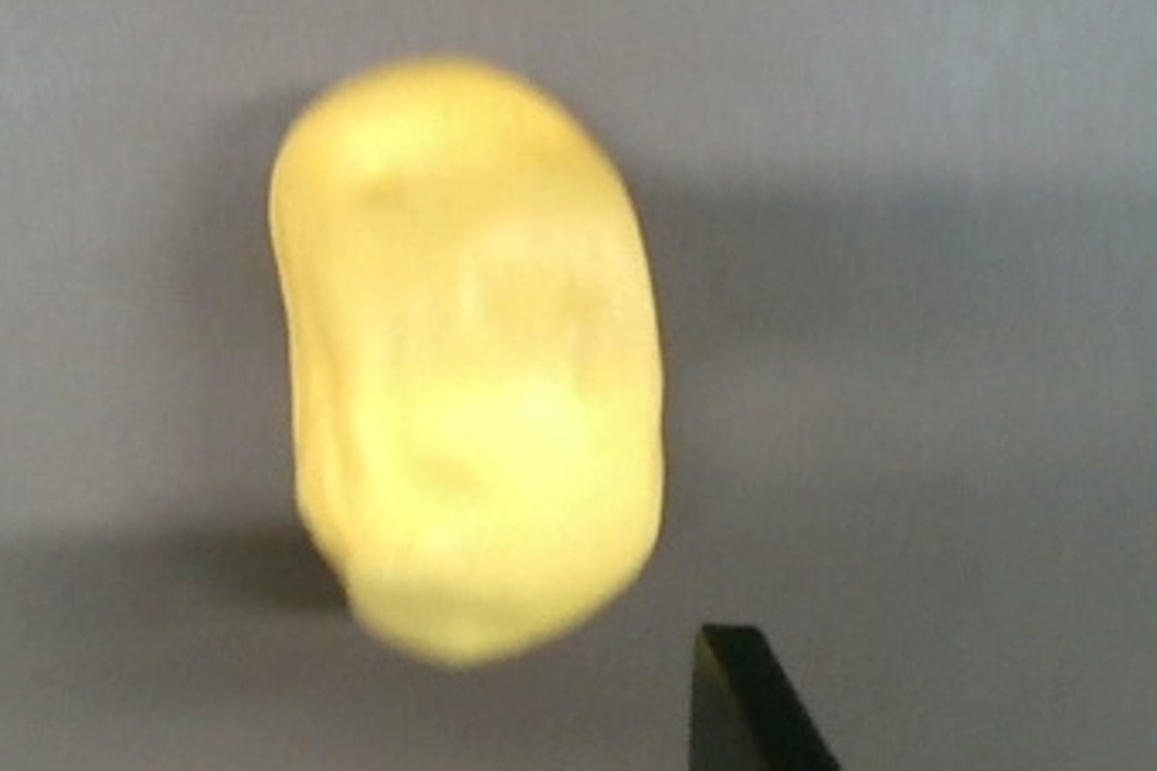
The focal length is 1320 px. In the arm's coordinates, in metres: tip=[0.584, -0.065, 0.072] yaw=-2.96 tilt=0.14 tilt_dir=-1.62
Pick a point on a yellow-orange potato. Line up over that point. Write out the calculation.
Yellow-orange potato: pixel (466, 358)
Where the gripper would land: (321, 586)
Offset right in the image ~ 0.023 m
Offset up in the image ~ 0.043 m
Image right, in the arm's axes = (cos(yaw), sin(yaw)) = (cos(-2.96), sin(-2.96)) = (-0.984, -0.181)
Image up, in the arm's axes = (-sin(yaw), cos(yaw)) = (0.181, -0.984)
Move = offset right * image right + offset up * image up = 0.023 * (-0.984, -0.181) + 0.043 * (0.181, -0.984) = (-0.015, -0.046) m
New position = tip + move = (0.584, -0.065) + (-0.015, -0.046) = (0.569, -0.111) m
Distance to move = sqrt((-0.015)**2 + (-0.046)**2) = 0.048 m
Lined up before the move (within 0.02 m)? 0.048 >= 0.02, so no
